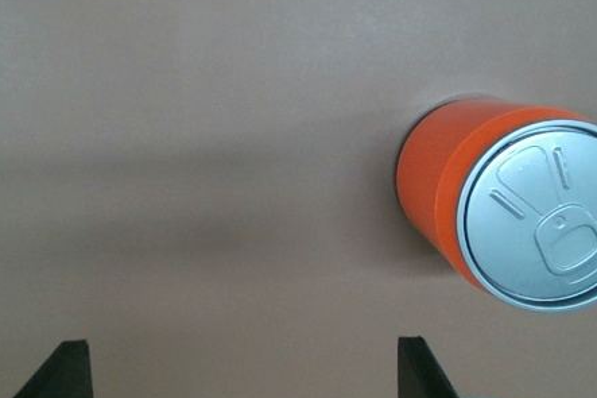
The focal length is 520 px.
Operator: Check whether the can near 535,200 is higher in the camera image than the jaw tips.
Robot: yes
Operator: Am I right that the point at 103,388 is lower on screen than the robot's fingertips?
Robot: yes
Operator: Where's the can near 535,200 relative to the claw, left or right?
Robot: right
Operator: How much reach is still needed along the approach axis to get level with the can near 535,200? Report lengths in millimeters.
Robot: 265 mm
